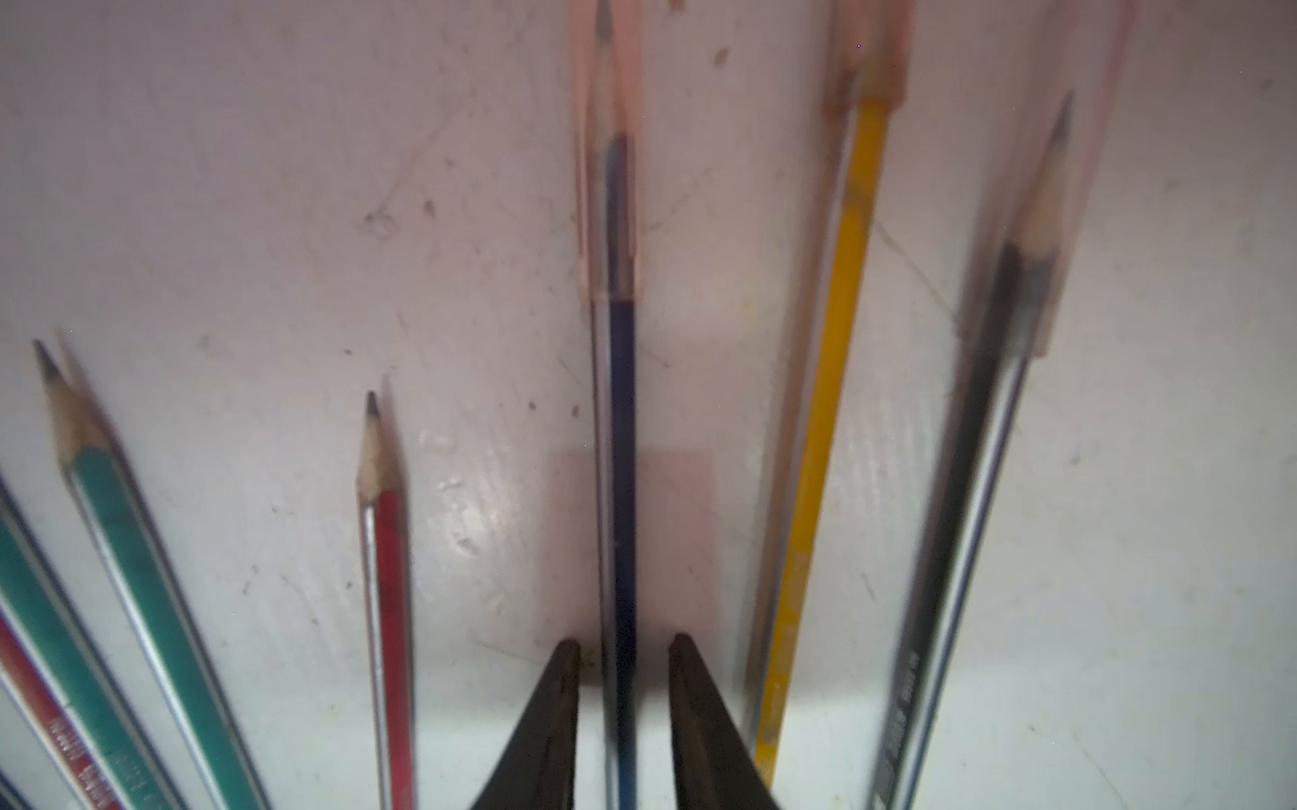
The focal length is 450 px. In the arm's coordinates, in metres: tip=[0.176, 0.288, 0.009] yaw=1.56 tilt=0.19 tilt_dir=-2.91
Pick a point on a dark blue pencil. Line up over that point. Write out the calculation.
Dark blue pencil: pixel (623, 456)
Going straight down, the gripper lands at: (630, 664)
Offset right in the image ≈ -0.001 m
Offset up in the image ≈ 0.044 m
Image right, in the arm's axes = (cos(yaw), sin(yaw)) = (cos(1.56), sin(1.56)) = (0.011, 1.000)
Image up, in the arm's axes = (-sin(yaw), cos(yaw)) = (-1.000, 0.011)
Move = offset right * image right + offset up * image up = -0.001 * (0.011, 1.000) + 0.044 * (-1.000, 0.011) = (-0.044, -0.001) m
New position = tip + move = (0.176, 0.288) + (-0.044, -0.001) = (0.132, 0.287) m
Distance to move = sqrt((-0.044)^2 + (-0.001)^2) = 0.044 m
Already lined up (within 0.02 m)? 0.044 >= 0.02, so no
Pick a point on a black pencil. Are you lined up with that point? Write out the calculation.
Black pencil: pixel (982, 456)
Going straight down, the gripper lands at: (630, 664)
Offset right in the image ≈ 0.064 m
Offset up in the image ≈ 0.045 m
Image right, in the arm's axes = (cos(yaw), sin(yaw)) = (cos(1.56), sin(1.56)) = (0.011, 1.000)
Image up, in the arm's axes = (-sin(yaw), cos(yaw)) = (-1.000, 0.011)
Move = offset right * image right + offset up * image up = 0.064 * (0.011, 1.000) + 0.045 * (-1.000, 0.011) = (-0.044, 0.064) m
New position = tip + move = (0.176, 0.288) + (-0.044, 0.064) = (0.132, 0.352) m
Distance to move = sqrt((-0.044)^2 + 0.064^2) = 0.078 m
Lined up (within 0.02 m)? 0.078 >= 0.02, so no
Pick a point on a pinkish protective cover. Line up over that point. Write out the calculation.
Pinkish protective cover: pixel (593, 210)
Going straight down, the gripper lands at: (630, 664)
Offset right in the image ≈ -0.007 m
Offset up in the image ≈ 0.082 m
Image right, in the arm's axes = (cos(yaw), sin(yaw)) = (cos(1.56), sin(1.56)) = (0.011, 1.000)
Image up, in the arm's axes = (-sin(yaw), cos(yaw)) = (-1.000, 0.011)
Move = offset right * image right + offset up * image up = -0.007 * (0.011, 1.000) + 0.082 * (-1.000, 0.011) = (-0.082, -0.006) m
New position = tip + move = (0.176, 0.288) + (-0.082, -0.006) = (0.094, 0.282) m
Distance to move = sqrt((-0.082)^2 + (-0.006)^2) = 0.082 m
Already lined up (within 0.02 m)? 0.082 >= 0.02, so no
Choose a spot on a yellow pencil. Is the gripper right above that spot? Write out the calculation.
Yellow pencil: pixel (836, 349)
Going straight down, the gripper lands at: (630, 664)
Offset right in the image ≈ 0.034 m
Offset up in the image ≈ 0.062 m
Image right, in the arm's axes = (cos(yaw), sin(yaw)) = (cos(1.56), sin(1.56)) = (0.011, 1.000)
Image up, in the arm's axes = (-sin(yaw), cos(yaw)) = (-1.000, 0.011)
Move = offset right * image right + offset up * image up = 0.034 * (0.011, 1.000) + 0.062 * (-1.000, 0.011) = (-0.062, 0.035) m
New position = tip + move = (0.176, 0.288) + (-0.062, 0.035) = (0.114, 0.323) m
Distance to move = sqrt((-0.062)^2 + 0.035^2) = 0.071 m
Lined up (within 0.02 m)? 0.071 >= 0.02, so no
